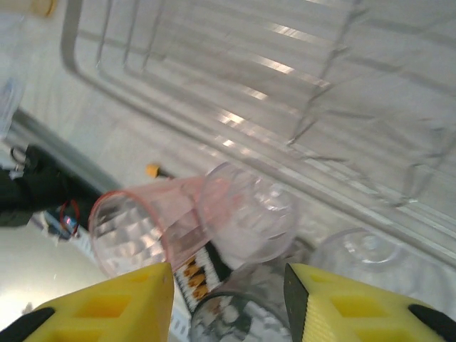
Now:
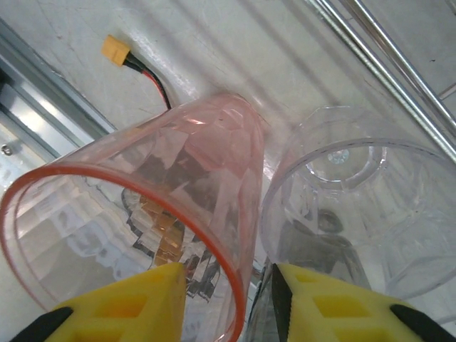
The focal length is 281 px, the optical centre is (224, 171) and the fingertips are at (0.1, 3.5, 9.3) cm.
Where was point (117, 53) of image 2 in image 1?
[151, 171]
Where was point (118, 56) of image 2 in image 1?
[153, 173]
